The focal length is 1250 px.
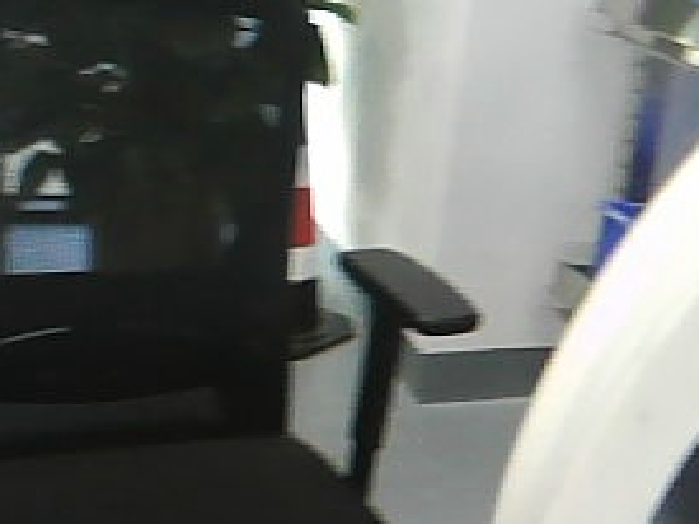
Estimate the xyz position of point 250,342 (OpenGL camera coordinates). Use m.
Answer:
(-0.116, -0.095, -1.499)

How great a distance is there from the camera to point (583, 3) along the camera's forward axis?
222.5 centimetres

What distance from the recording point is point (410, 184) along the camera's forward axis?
242.7cm

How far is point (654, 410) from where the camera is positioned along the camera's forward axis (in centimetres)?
8.1

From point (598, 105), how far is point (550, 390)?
2265 mm

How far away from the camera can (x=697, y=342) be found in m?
0.080

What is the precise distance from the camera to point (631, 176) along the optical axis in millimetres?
2266

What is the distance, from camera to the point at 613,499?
8.2cm

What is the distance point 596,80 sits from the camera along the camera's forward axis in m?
2.281

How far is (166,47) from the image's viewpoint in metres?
1.434

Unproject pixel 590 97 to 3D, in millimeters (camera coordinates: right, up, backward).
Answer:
(442, 302, -2290)

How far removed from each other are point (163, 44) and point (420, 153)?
1009 millimetres

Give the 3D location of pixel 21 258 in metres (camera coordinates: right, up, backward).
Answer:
(-0.354, 0.003, -1.428)

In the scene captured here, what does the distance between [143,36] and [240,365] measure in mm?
388

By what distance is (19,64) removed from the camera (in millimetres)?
1395

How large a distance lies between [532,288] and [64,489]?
49.14 inches

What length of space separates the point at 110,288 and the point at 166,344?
0.092m
